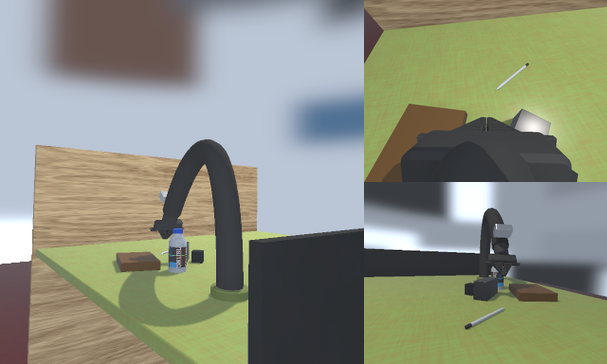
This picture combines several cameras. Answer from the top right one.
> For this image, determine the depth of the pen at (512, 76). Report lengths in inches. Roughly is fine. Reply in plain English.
The depth of the pen at (512, 76) is 10 in.
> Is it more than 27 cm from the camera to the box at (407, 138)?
No
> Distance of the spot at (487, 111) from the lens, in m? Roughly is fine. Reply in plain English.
The spot at (487, 111) lies at roughly 0.21 m from the camera.
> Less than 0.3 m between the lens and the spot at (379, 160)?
Yes
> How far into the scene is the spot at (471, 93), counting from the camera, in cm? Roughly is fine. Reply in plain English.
From the lens, the spot at (471, 93) is about 24 cm away.
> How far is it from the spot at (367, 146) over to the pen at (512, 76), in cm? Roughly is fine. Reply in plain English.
The real-world distance between the spot at (367, 146) and the pen at (512, 76) is approximately 33 cm.
